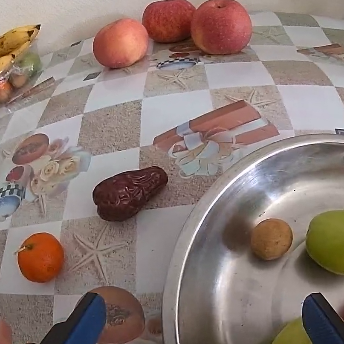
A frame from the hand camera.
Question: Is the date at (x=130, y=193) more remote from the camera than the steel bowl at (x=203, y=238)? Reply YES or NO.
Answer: YES.

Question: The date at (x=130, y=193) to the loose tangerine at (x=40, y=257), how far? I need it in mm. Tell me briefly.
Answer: Just about 77 mm.

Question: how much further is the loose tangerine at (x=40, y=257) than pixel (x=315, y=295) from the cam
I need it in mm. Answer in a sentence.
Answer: It's 67 mm deeper.

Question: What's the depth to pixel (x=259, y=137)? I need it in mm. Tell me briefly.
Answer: 209 mm or so.

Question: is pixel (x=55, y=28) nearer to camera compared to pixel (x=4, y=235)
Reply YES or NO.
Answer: NO.

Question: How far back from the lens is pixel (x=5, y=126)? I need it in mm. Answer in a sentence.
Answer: Pixel (x=5, y=126) sits about 312 mm away.

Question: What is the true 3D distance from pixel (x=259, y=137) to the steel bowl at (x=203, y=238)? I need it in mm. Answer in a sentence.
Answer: They're about 109 mm apart.

